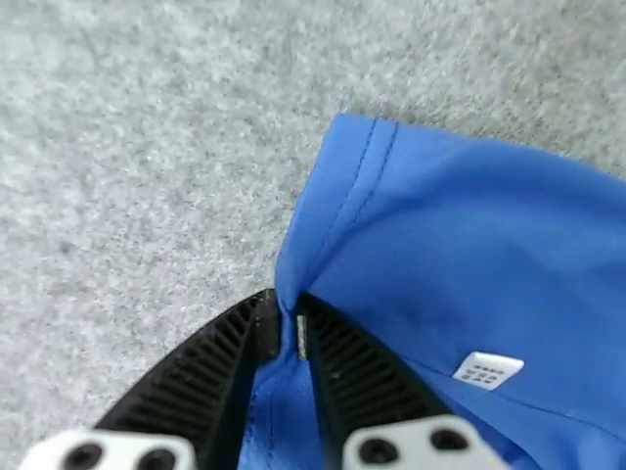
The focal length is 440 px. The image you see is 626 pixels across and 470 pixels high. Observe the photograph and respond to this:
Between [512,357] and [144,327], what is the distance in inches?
4.88

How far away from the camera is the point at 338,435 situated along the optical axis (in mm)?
79

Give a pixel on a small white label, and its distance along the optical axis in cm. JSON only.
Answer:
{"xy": [487, 370], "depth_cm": 15.1}

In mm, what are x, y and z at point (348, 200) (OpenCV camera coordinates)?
(14, -9, 130)

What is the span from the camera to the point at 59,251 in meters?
0.140

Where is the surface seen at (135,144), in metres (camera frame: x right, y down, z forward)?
(-0.048, -0.025, 0.130)

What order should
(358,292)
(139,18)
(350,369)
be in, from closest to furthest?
(350,369)
(139,18)
(358,292)

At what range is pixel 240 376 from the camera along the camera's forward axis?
0.100 meters

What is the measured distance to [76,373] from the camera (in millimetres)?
155

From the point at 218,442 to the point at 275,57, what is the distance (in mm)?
98

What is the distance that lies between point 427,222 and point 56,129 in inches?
4.42

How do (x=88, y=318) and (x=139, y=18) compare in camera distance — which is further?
(x=88, y=318)

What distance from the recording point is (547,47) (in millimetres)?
129

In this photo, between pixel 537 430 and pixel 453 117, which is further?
pixel 537 430

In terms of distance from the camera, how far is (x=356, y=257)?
0.140 metres

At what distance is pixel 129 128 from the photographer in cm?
12.9

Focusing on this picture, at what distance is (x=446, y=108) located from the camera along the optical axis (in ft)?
0.436
